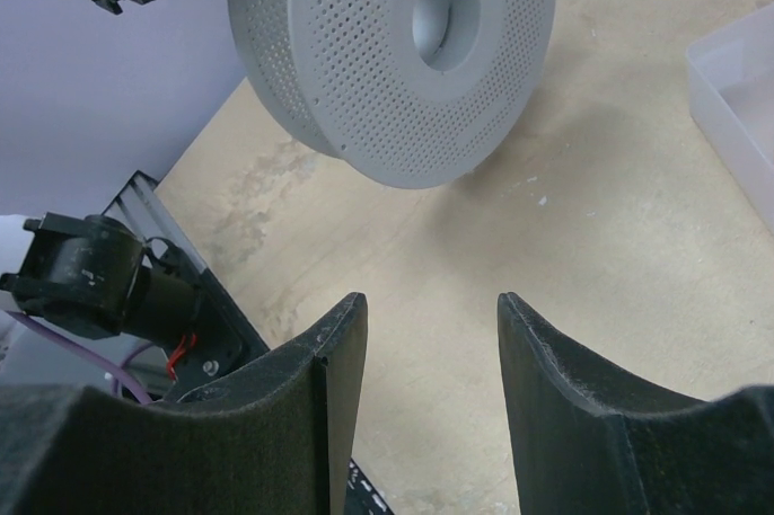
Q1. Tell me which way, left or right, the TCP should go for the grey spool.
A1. Left

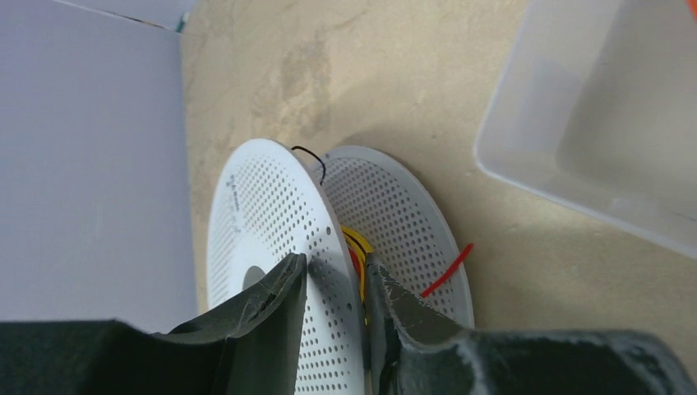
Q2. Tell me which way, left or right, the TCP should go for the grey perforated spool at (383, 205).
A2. Right

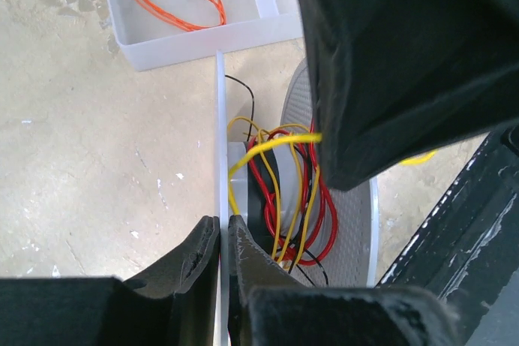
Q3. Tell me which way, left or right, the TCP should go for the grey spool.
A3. Right

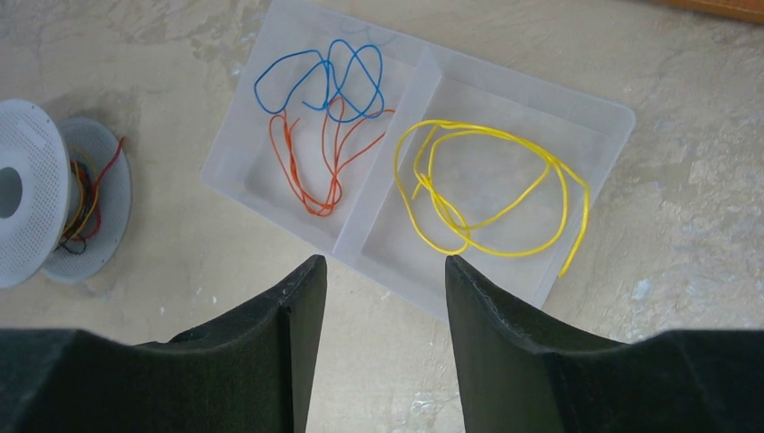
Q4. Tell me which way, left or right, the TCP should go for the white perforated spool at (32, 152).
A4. Left

